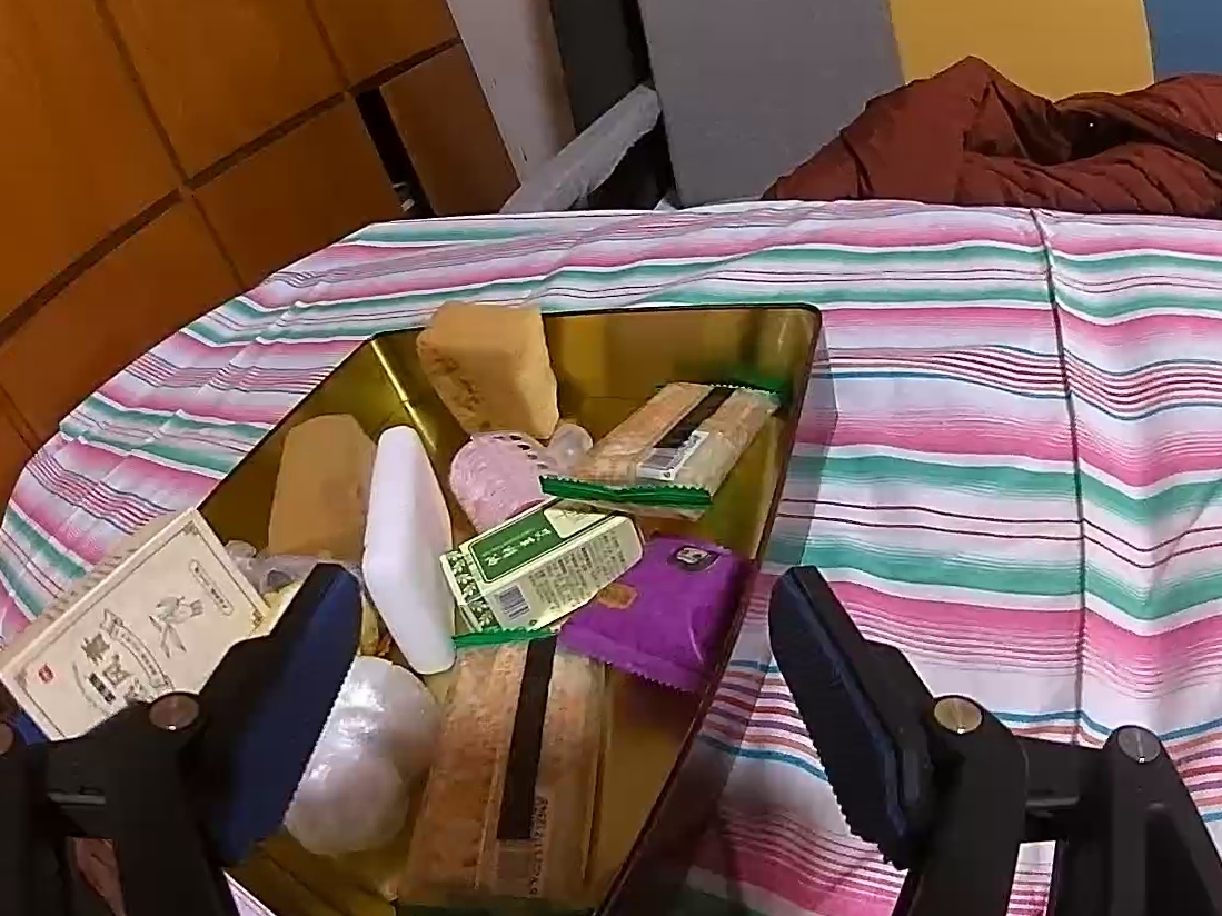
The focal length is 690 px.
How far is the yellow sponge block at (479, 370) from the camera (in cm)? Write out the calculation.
Real size ≈ 6.5 cm
Edges: (422, 367), (552, 374)
Size in the image = √((552 − 422)² + (374 − 367)²) = 130 px
Depth = focal length × real size ÷ size in the image = 690 × 6.5 ÷ 130 = 34.5 cm
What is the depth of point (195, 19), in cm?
80.5
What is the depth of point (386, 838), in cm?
17.2
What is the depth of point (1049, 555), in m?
0.187
